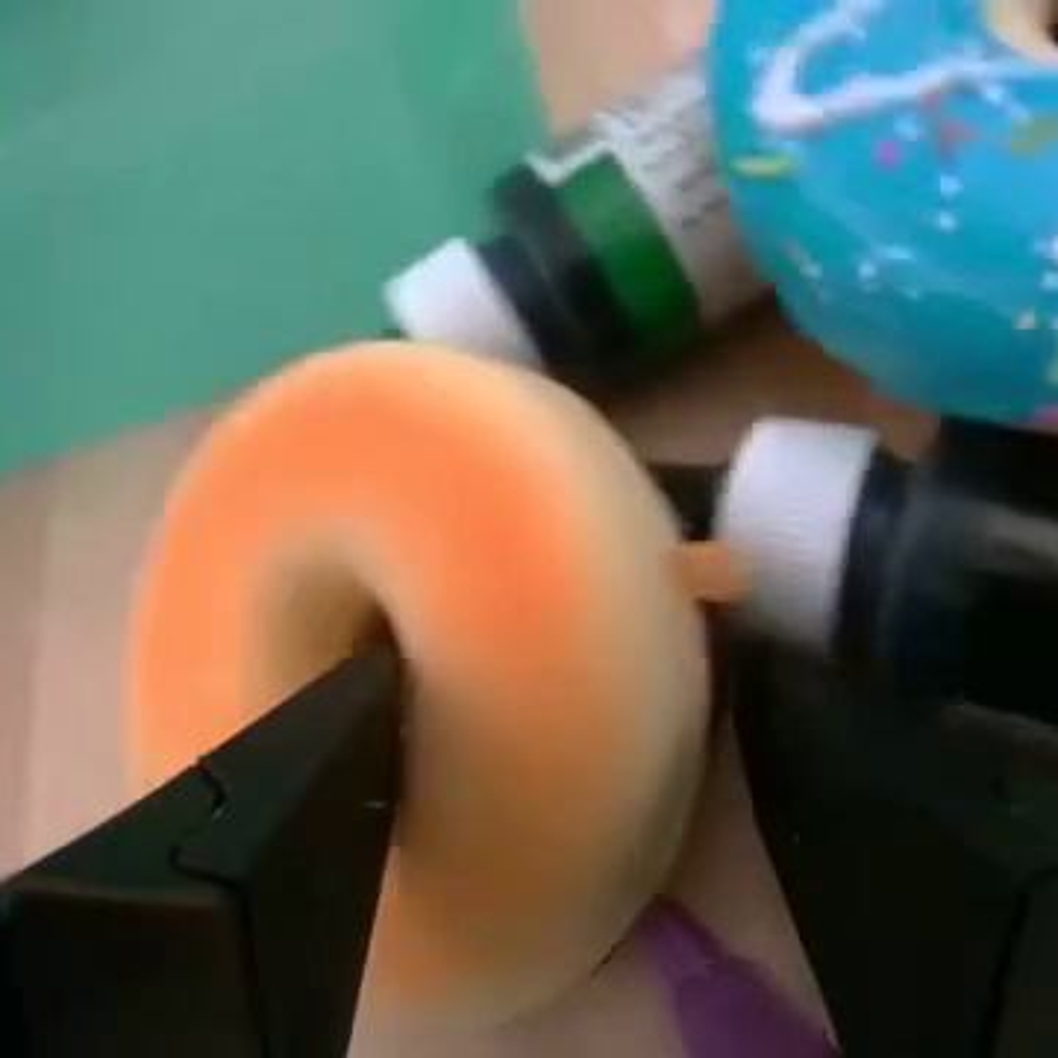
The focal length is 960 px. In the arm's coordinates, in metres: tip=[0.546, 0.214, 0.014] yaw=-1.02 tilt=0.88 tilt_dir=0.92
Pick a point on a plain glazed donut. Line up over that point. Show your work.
Plain glazed donut: pixel (412, 489)
Going straight down, the gripper lands at: (581, 685)
Gap right in the image ≈ -0.009 m
Gap up in the image ≈ 0.015 m
Image right, in the arm's axes = (cos(yaw), sin(yaw)) = (cos(-1.02), sin(-1.02)) = (0.523, -0.852)
Image up, in the arm's axes = (-sin(yaw), cos(yaw)) = (0.852, 0.523)
Move = gap right * image right + gap up * image up = -0.009 * (0.523, -0.852) + 0.015 * (0.852, 0.523) = (0.008, 0.016) m
New position = tip + move = (0.546, 0.214) + (0.008, 0.016) = (0.554, 0.230) m
Distance to move = sqrt(0.008^2 + 0.016^2) = 0.018 m
Already lined up (within 0.02 m)? 0.018 < 0.02, so yes
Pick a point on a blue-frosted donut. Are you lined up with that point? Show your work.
Blue-frosted donut: pixel (1044, 224)
Going straight down, the gripper lands at: (581, 685)
Gap right in the image ≈ 0.051 m
Gap up in the image ≈ 0.026 m
Image right, in the arm's axes = (cos(yaw), sin(yaw)) = (cos(-1.02), sin(-1.02)) = (0.523, -0.852)
Image up, in the arm's axes = (-sin(yaw), cos(yaw)) = (0.852, 0.523)
Move = gap right * image right + gap up * image up = 0.051 * (0.523, -0.852) + 0.026 * (0.852, 0.523) = (0.049, -0.030) m
New position = tip + move = (0.546, 0.214) + (0.049, -0.030) = (0.595, 0.184) m
Distance to move = sqrt(0.049^2 + (-0.030)^2) = 0.057 m
Lined up (within 0.02 m)? 0.057 >= 0.02, so no
